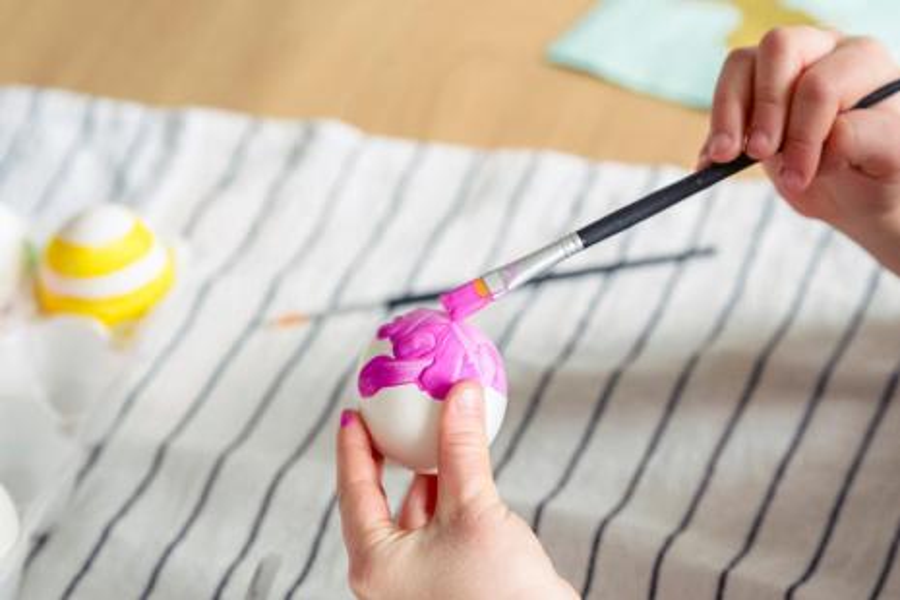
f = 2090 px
[INFO] physical length of the paintbrush at 535,281: 175 millimeters
[INFO] the yellow striped egg at 105,268 camera distance: 782 millimeters
[INFO] the yellow striped egg at 105,268 real width: 45 millimeters
[INFO] depth of the painted egg at 424,384: 609 millimeters
[INFO] the white egg at 415,417 camera range: 610 millimeters
